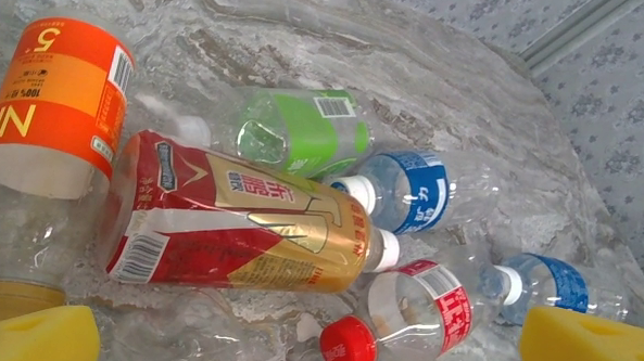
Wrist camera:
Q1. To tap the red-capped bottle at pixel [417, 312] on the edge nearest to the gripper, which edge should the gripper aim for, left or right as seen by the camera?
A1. Left.

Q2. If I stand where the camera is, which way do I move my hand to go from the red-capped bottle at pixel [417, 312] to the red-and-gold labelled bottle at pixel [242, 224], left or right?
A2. Left.

